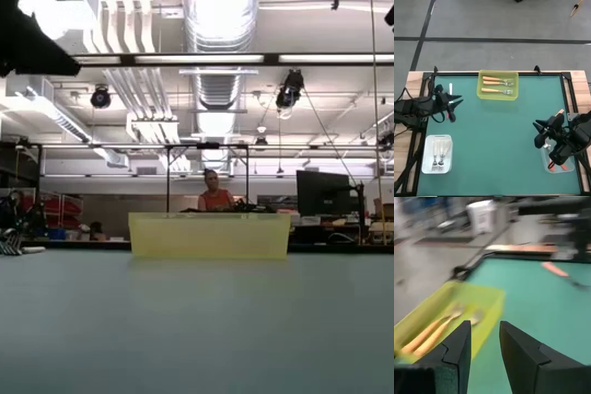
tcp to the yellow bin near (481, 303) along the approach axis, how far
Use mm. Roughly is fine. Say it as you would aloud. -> three hundred seventy-one millimetres
